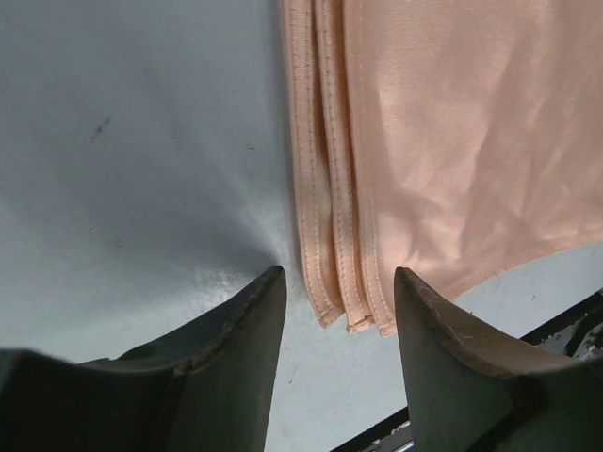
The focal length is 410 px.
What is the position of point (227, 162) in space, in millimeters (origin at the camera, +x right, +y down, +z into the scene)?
(-21, -18, 117)

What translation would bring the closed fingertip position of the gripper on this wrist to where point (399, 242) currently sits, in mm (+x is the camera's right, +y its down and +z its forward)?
(28, -12, 16)

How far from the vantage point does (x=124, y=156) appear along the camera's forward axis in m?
0.10

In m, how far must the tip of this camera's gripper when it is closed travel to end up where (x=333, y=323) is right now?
0.05

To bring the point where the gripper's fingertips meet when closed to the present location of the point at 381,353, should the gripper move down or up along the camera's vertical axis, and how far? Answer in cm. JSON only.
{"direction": "down", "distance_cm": 5.4}

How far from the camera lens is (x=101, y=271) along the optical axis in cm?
12.1

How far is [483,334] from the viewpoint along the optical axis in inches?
3.20

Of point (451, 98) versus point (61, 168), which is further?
point (451, 98)

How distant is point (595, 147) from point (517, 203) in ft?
0.17

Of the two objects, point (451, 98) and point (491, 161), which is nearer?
point (451, 98)

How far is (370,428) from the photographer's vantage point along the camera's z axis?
289mm

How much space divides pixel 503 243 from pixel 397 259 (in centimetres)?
7.3

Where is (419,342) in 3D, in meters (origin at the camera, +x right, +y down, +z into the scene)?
(0.029, 0.028, 0.096)

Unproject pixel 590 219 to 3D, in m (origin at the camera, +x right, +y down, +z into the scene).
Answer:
(0.174, -0.004, 0.227)

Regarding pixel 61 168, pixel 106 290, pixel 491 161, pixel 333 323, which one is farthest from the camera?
pixel 333 323

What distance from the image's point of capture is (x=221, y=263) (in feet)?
0.45

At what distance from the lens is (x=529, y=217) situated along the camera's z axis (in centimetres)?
20.0

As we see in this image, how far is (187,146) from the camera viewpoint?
0.11 metres

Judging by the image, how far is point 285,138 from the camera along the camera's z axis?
4.72 inches

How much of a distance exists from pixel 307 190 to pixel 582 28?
121 millimetres

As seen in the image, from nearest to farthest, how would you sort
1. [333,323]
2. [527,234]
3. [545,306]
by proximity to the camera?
[333,323] < [527,234] < [545,306]

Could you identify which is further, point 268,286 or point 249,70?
point 268,286

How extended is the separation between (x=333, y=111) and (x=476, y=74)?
2.24 inches

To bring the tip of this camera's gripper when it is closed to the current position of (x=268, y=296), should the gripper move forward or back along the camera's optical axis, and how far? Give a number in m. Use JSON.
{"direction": "back", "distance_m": 0.022}

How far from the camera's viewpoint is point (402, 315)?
0.399 feet

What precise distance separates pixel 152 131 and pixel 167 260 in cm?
4.2

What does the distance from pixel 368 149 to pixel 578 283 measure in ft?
0.89
